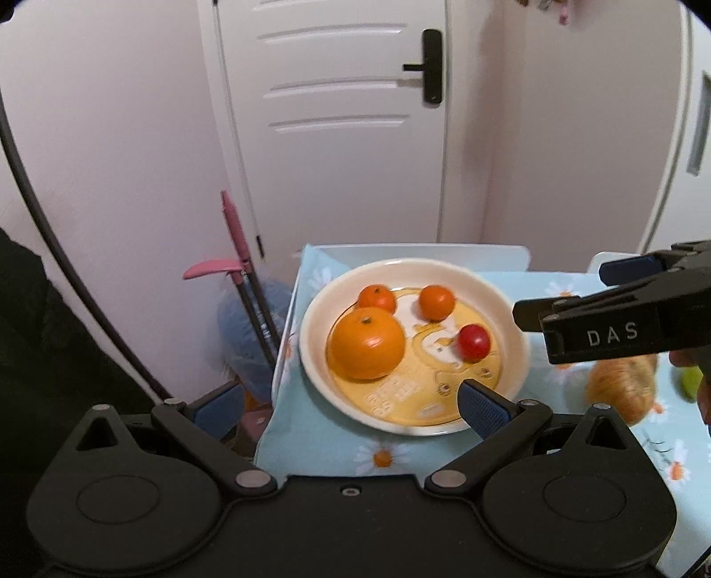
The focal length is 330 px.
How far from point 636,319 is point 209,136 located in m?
1.224

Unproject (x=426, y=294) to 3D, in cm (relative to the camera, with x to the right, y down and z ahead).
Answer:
(7.1, -1.3, 31.0)

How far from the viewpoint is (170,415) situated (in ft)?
0.276

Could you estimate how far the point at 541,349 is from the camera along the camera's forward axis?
29.3cm

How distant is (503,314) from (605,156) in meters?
0.503

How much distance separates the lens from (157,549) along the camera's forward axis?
3.6 cm

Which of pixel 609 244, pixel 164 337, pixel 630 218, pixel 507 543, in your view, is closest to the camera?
pixel 507 543

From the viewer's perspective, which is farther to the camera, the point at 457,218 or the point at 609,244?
the point at 457,218

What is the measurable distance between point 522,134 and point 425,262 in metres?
0.809

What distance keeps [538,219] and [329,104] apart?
771mm

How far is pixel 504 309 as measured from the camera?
0.974 feet

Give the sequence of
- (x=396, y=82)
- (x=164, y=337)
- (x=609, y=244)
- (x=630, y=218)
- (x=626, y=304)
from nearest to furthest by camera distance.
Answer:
(x=626, y=304)
(x=630, y=218)
(x=609, y=244)
(x=164, y=337)
(x=396, y=82)

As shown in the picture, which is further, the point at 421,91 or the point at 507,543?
the point at 421,91

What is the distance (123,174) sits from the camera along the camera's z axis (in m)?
0.577

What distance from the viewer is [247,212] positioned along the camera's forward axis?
1.272 metres

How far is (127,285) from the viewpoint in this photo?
2.073 feet

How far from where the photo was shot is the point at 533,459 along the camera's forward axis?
6.2 cm

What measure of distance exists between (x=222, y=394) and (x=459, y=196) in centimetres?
127.2

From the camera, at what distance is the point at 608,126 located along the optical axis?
0.427 m

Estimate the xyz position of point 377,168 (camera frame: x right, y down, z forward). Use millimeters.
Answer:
(95, -511, 1144)

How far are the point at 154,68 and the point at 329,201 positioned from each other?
81.9cm

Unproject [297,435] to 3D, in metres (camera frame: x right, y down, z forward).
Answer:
(-0.042, 0.098, 0.242)
